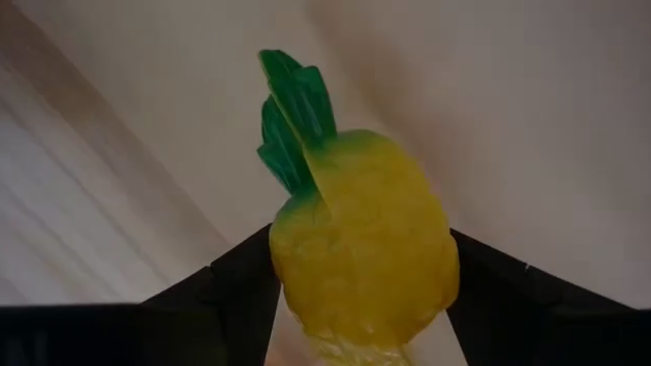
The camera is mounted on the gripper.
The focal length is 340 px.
- Work out whether point x=96, y=91 or point x=330, y=332 is the more distant one.
- Point x=96, y=91
- So how far away from us is point x=295, y=269 in this picture?
- 78 millimetres
- If I'm looking through this camera, how far away is point x=291, y=291?
- 78 millimetres
- What's the depth to point x=192, y=245?
- 186 millimetres
- How far is point x=295, y=269 away from point x=266, y=269?
- 9 millimetres
- Looking at this photo, what's the depth of point x=266, y=269?
- 82 millimetres
- Tell me the distance between point x=406, y=175 and point x=192, y=245.
- 145 millimetres
